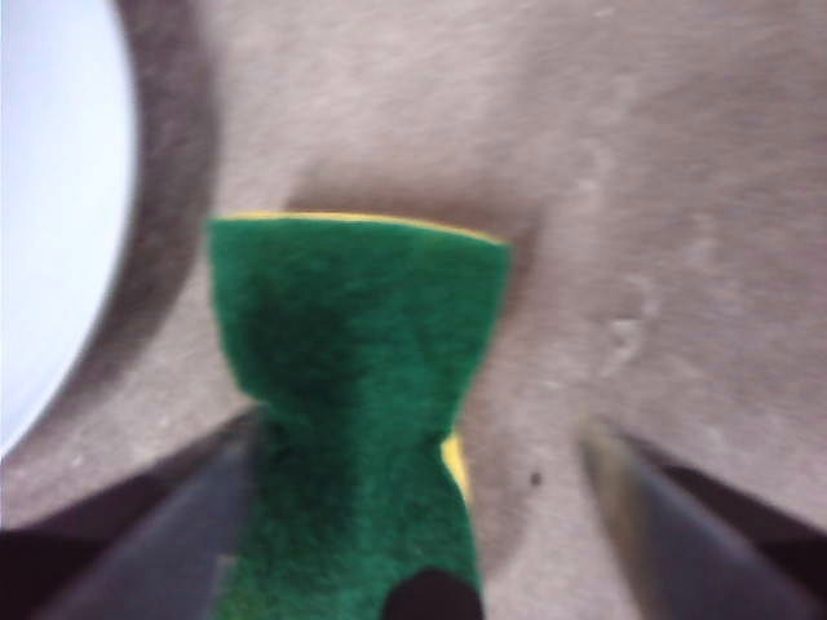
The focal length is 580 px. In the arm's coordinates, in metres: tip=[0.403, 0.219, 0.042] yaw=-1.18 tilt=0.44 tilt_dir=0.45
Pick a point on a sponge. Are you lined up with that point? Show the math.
Sponge: at (355, 350)
Where the gripper would land: (423, 420)
Offset right in the image ≈ -0.014 m
Offset up in the image ≈ 0.016 m
Image right, in the arm's axes = (cos(yaw), sin(yaw)) = (cos(-1.18), sin(-1.18)) = (0.381, -0.925)
Image up, in the arm's axes = (-sin(yaw), cos(yaw)) = (0.925, 0.381)
Move = offset right × image right + offset up × image up = -0.014 × (0.381, -0.925) + 0.016 × (0.925, 0.381) = (0.009, 0.019) m
Goal = tip + move = (0.403, 0.219) + (0.009, 0.019) = (0.412, 0.238) m
Length of the move = √(0.009² + 0.019²) = 0.021 m
Lined up (within 0.02 m)? 0.021 ≥ 0.02, so no
